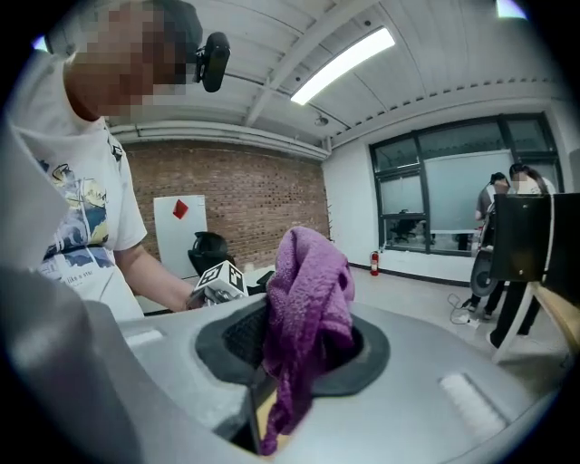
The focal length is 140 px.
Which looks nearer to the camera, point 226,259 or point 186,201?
point 226,259

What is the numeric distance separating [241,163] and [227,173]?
28.1cm

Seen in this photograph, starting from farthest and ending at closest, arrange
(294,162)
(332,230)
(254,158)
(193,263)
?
1. (332,230)
2. (294,162)
3. (254,158)
4. (193,263)

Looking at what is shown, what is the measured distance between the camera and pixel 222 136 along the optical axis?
1.559 m

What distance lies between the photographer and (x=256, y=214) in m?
2.061

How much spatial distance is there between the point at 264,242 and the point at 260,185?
90.5cm

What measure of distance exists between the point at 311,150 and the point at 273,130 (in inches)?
30.40

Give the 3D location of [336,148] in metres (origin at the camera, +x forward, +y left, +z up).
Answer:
(2.559, -0.866, 1.704)

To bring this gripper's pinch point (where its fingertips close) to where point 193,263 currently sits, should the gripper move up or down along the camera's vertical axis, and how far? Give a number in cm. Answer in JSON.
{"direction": "down", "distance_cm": 20.1}

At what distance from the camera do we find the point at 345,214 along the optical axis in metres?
2.635

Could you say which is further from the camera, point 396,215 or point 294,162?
point 294,162

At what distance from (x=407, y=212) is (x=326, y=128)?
2047mm

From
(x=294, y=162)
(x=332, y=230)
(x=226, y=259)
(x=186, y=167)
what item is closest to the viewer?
(x=226, y=259)

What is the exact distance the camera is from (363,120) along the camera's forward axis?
187.2 cm

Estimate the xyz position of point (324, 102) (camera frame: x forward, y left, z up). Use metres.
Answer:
(1.507, -0.420, 1.789)

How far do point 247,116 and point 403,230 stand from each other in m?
3.010

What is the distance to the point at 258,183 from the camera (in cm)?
206.9

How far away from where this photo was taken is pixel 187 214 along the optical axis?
107.5cm

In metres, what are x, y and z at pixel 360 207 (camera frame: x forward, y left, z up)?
(2.385, -1.201, 0.408)

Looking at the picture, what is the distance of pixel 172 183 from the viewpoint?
1.369 meters

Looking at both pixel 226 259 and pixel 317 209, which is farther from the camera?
pixel 317 209

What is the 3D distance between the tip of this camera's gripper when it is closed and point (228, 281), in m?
0.167

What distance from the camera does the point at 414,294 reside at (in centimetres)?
137.8

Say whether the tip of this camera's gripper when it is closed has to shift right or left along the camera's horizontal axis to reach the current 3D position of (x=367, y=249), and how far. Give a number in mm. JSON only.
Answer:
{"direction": "right", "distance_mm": 1342}

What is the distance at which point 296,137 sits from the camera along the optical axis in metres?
1.954

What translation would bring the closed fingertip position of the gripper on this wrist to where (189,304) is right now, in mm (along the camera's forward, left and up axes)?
(79, 173, -74)

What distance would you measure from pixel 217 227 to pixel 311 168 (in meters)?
2.111
